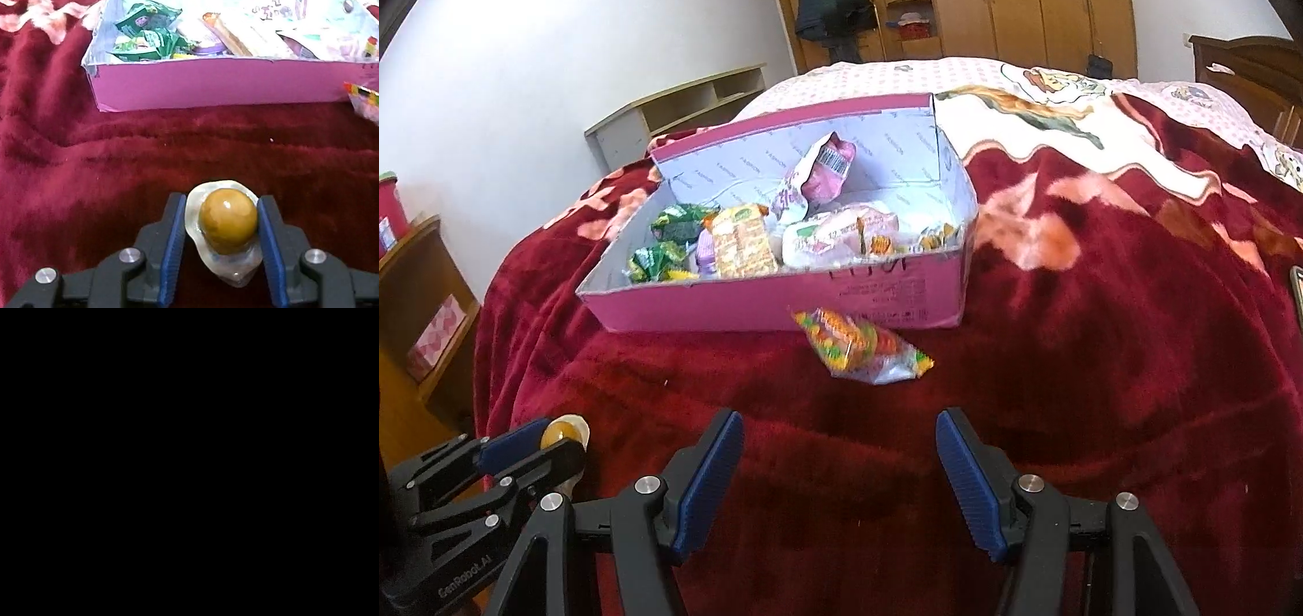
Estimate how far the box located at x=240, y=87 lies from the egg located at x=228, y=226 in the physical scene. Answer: 4.7 in
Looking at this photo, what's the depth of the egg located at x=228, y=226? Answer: 4.2 in
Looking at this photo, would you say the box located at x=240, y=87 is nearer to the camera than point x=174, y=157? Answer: No
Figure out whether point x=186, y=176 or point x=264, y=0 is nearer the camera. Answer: Point x=186, y=176
